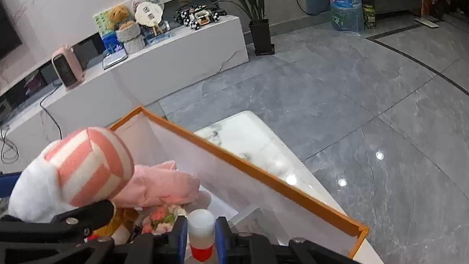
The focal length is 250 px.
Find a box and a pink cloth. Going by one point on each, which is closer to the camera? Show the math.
Box: at (272, 183), depth ≈ 18.7 cm
Pink cloth: at (166, 186), depth ≈ 23.4 cm
Depths: 18.7 < 23.4
Answer: box
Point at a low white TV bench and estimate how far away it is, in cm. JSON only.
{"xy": [173, 60], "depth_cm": 129.2}
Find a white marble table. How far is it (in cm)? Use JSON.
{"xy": [252, 139], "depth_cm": 38.7}
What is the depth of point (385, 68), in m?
1.070
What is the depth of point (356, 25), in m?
1.397
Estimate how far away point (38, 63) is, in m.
1.204
